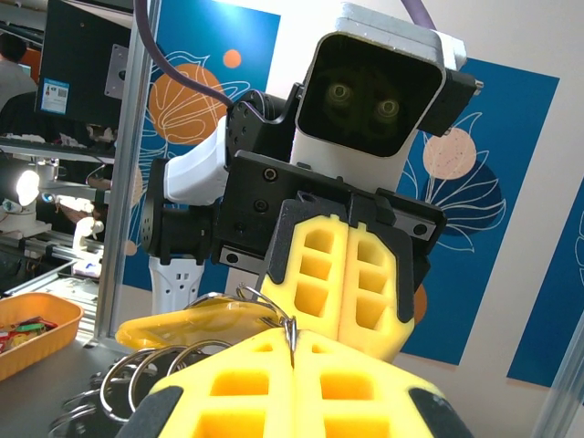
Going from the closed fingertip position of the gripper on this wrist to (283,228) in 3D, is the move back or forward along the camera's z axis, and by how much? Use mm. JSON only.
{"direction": "forward", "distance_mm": 30}

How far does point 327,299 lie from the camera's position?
4.38 inches

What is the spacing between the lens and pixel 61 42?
2.404 feet

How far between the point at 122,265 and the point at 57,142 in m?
0.336

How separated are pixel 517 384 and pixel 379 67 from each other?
3.027 feet

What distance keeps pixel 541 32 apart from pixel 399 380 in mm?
824

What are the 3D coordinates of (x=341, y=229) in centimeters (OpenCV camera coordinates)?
(1.9, 0.4, 13.0)

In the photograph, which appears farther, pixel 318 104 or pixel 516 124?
pixel 516 124

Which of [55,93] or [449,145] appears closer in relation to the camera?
[449,145]

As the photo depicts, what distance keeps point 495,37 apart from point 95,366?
3.267 feet

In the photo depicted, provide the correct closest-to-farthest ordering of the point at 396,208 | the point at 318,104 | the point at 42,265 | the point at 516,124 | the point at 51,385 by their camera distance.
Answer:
the point at 318,104 < the point at 396,208 < the point at 51,385 < the point at 516,124 < the point at 42,265

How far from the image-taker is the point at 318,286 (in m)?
0.113

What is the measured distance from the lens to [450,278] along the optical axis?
29.46 inches

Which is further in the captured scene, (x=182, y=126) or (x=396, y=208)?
(x=182, y=126)

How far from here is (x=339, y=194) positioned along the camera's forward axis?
15.0 cm

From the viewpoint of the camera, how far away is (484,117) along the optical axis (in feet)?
2.251

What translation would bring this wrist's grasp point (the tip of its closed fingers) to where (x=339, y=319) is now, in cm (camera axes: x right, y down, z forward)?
(1.4, -0.3, 1.4)

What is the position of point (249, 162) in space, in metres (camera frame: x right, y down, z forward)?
(-0.016, -0.023, 0.146)

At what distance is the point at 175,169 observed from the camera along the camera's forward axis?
16.94 inches

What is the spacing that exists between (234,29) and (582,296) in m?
0.889

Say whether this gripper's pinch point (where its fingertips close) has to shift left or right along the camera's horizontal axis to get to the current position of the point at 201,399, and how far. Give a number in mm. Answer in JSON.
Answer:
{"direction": "left", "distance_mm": 16}

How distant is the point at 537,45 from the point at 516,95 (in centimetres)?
9.3

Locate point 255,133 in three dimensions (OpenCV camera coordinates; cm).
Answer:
(-2.5, -6.2, 26.2)

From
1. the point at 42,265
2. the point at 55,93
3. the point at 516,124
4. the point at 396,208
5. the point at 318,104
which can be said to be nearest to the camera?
the point at 318,104

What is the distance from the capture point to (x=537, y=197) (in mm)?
706

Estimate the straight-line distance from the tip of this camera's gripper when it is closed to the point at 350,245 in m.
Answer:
0.046

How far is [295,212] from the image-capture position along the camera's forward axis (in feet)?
0.429
